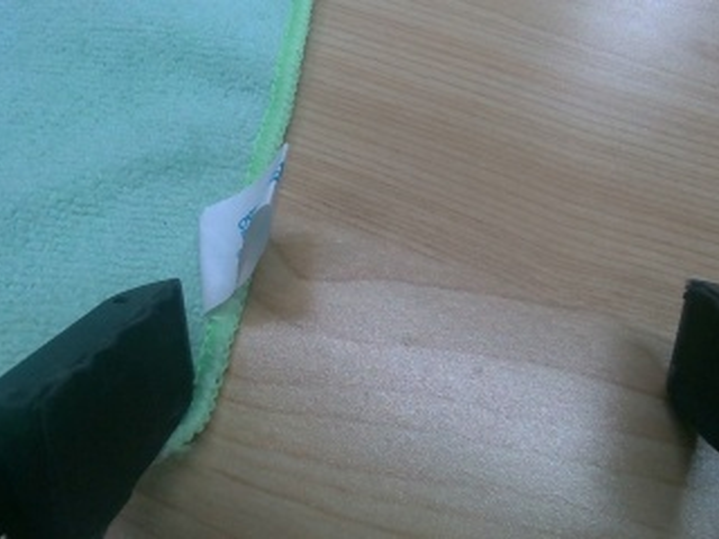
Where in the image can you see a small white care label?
(239, 234)

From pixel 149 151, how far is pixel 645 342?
4.97 inches

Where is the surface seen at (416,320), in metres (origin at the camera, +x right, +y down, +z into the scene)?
(0.012, 0.011, 0.105)

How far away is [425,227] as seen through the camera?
0.374 ft

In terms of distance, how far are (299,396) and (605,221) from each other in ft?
0.266

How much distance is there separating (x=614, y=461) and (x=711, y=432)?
0.81 inches

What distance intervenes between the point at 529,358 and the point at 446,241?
3.2 cm

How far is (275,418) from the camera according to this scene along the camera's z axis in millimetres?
97

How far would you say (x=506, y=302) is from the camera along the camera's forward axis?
0.106 meters

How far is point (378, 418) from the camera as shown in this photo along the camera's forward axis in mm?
96

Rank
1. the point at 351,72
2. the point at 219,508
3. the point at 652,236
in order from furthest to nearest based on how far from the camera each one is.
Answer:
the point at 351,72, the point at 652,236, the point at 219,508

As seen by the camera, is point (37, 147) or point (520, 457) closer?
point (520, 457)

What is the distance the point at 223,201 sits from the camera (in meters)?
0.111

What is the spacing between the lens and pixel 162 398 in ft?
0.252

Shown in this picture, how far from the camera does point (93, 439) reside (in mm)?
62

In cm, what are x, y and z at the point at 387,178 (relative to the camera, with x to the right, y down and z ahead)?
(0.7, -2.2, 12.1)

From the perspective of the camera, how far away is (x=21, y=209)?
0.396ft

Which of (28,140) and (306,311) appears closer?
(306,311)
